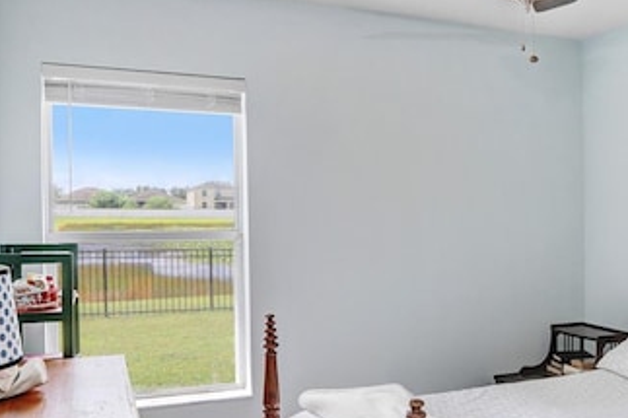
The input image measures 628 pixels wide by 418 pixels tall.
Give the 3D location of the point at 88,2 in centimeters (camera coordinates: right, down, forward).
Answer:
(-106, -98, 346)

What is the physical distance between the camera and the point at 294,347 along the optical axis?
3.75m

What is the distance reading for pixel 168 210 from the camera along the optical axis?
12.2 feet

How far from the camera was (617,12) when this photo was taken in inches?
147

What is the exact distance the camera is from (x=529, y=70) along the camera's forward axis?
4.24 metres

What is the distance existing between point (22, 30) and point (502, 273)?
2.88m

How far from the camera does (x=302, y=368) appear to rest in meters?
3.77

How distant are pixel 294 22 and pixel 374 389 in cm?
197

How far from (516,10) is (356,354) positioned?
212 cm

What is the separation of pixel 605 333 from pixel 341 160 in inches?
73.5

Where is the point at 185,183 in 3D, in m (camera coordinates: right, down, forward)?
(-0.66, -0.13, 3.75)

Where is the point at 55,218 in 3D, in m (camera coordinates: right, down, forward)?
(-1.24, 0.05, 3.55)

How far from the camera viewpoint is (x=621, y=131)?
4066 millimetres

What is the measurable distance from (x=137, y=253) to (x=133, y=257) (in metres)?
0.03

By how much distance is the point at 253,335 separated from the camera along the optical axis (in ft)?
12.2

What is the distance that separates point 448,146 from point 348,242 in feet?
2.76

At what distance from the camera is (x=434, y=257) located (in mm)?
4029

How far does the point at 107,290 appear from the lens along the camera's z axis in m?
3.68
